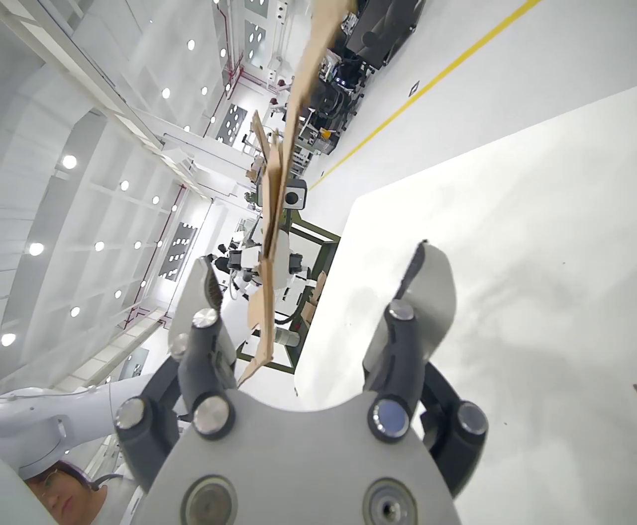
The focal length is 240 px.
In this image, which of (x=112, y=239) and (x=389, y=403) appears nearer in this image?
(x=389, y=403)

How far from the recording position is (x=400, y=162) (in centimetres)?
182.6

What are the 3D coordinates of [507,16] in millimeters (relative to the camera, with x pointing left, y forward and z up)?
(-1172, 1200, 1364)

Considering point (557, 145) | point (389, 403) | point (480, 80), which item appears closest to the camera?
point (389, 403)

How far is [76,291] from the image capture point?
4120 mm

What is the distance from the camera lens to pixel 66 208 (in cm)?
356.6

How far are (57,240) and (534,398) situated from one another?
5360 millimetres

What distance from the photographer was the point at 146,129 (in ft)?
13.38

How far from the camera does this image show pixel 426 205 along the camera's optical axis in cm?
42.0

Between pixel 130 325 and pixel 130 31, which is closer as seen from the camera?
pixel 130 31

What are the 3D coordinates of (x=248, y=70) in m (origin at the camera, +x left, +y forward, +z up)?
(1.668, 6.321, 4.892)

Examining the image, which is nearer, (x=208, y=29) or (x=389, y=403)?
(x=389, y=403)

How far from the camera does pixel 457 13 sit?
1.77m

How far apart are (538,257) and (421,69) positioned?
102.14 inches

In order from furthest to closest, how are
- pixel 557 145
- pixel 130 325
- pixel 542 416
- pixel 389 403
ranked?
1. pixel 130 325
2. pixel 557 145
3. pixel 542 416
4. pixel 389 403

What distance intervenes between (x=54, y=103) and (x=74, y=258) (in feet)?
8.12

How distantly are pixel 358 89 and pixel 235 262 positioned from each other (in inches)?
171.49

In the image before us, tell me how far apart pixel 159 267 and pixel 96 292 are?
1710mm

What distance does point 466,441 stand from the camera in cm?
6.2

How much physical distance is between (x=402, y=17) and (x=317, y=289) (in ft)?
10.23

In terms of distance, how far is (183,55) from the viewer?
14.668 feet

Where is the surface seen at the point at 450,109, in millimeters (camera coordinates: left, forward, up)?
(-915, 1470, 908)

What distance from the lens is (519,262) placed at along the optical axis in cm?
23.9
